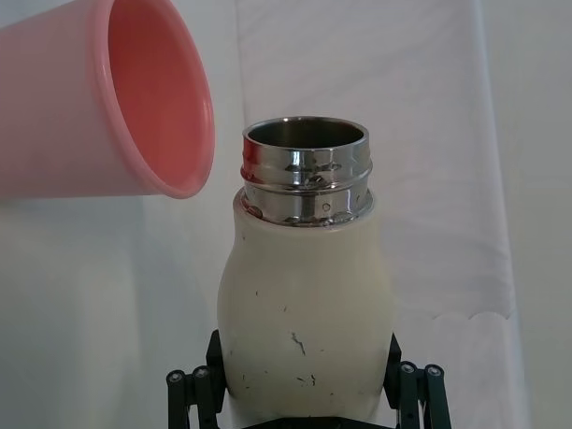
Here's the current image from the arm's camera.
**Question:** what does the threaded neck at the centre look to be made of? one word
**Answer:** Metal

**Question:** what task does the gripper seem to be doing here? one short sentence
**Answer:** It seems to be holding an open bottle near a cup, perhaps to pour into it.

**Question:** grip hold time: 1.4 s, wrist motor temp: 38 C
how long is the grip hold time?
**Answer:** 1.4 s

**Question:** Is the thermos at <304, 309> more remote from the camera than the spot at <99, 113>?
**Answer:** Yes.

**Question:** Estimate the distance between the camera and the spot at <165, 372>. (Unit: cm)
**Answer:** 24.4 centimetres.

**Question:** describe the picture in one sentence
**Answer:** A dark gripper holds a scuffed cream bottle with an open silver neck, with a pink cup to the upper left and a pale cloth behind.

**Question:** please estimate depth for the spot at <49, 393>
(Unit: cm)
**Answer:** 15.5 centimetres.

